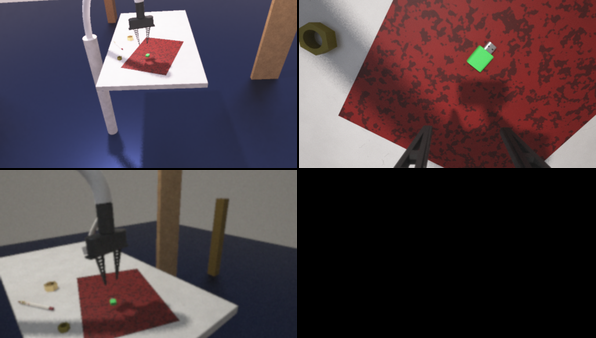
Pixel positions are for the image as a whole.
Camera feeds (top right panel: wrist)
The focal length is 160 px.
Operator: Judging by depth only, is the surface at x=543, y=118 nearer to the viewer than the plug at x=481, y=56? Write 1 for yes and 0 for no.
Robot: 0
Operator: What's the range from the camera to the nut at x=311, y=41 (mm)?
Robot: 158 mm
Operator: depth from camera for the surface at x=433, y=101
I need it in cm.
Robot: 18.5 cm
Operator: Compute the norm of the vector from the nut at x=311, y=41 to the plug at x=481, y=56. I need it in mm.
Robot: 164 mm
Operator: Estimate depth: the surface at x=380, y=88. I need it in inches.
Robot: 7.1 in
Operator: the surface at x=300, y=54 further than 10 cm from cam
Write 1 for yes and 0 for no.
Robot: 1
